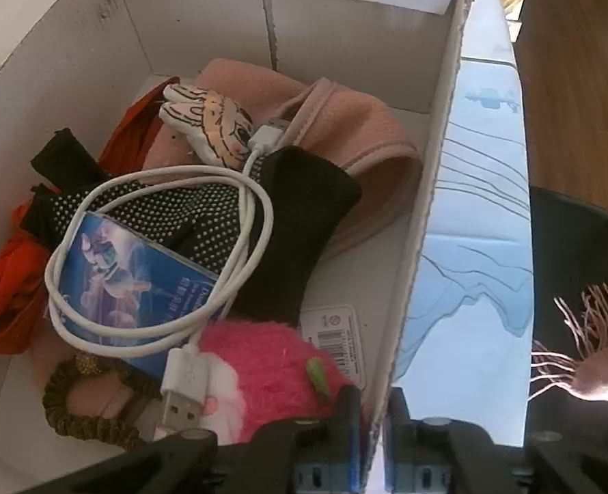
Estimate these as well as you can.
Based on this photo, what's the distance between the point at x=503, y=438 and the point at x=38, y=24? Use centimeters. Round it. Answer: about 32 cm
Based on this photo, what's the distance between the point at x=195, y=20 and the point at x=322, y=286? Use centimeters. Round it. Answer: about 18 cm
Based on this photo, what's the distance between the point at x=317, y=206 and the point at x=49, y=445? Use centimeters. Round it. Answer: about 18 cm
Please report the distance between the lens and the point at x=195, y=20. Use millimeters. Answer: about 291 mm
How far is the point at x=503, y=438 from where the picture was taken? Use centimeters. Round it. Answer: about 22 cm
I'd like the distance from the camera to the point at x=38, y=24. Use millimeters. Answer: about 229 mm
